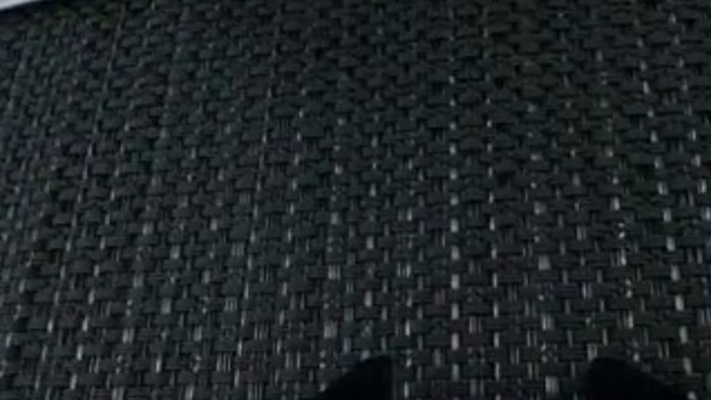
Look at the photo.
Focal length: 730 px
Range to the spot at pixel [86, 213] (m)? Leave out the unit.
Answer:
0.154
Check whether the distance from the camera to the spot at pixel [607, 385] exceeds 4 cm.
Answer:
yes
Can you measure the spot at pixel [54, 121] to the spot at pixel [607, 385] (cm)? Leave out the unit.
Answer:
13.0
